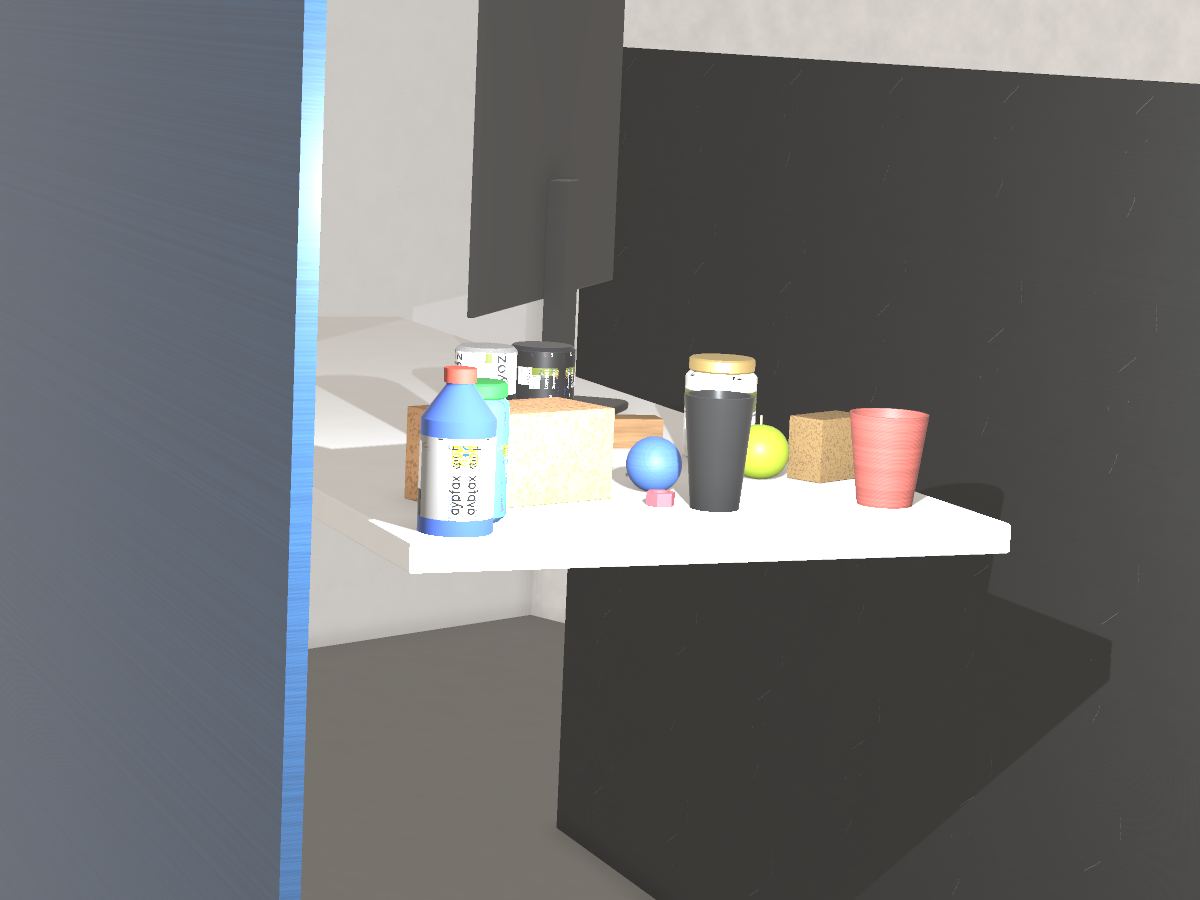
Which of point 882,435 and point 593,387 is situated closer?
point 882,435

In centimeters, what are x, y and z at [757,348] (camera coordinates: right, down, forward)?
(21.9, -14.1, 409.6)

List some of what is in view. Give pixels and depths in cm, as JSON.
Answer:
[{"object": "box", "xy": [820, 447], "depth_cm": 307.0}, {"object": "bottle", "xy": [457, 460], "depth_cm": 265.5}]

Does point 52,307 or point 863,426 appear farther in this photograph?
point 52,307

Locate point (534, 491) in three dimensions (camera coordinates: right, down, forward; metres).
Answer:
(-0.064, 0.040, 2.854)

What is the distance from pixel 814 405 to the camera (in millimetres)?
3937

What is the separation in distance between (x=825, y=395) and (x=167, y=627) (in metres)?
1.207

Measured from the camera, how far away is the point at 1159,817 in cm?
318.8

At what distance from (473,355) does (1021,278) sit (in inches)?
28.31

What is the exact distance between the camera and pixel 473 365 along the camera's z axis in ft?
10.170

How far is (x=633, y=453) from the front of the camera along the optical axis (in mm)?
2951

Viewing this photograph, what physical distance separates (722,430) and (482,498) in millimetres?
293

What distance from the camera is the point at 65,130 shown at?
3.387 m

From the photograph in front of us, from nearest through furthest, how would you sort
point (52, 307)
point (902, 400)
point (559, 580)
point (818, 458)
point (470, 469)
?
point (470, 469) → point (818, 458) → point (52, 307) → point (902, 400) → point (559, 580)

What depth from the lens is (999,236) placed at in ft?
11.424

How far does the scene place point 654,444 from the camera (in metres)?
2.947

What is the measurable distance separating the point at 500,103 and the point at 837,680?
102.2 cm

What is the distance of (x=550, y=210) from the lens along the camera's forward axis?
3468mm
